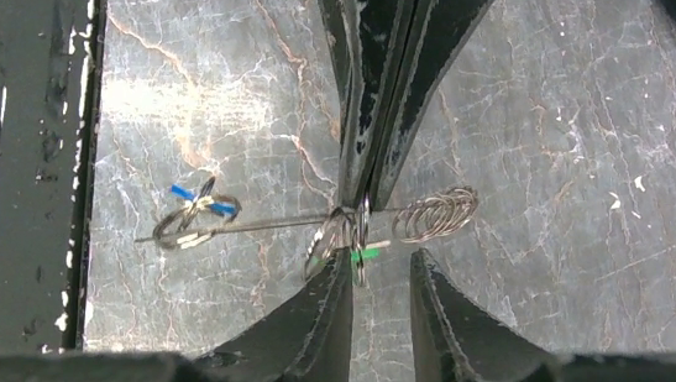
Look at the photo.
camera depth of the surface at (276, 163): 32.0 centimeters
true distance the surface at (9, 275) to the surface at (270, 228): 13.6 centimeters
the surface at (331, 278) depth (from camera): 11.8 centimeters
depth at the surface at (270, 228): 31.6 centimeters
the surface at (267, 136) ↔ the surface at (331, 278) distance: 21.4 centimeters
measured distance the surface at (1, 162) to the surface at (276, 163): 14.3 centimeters
depth at the surface at (267, 136): 32.1 centimeters
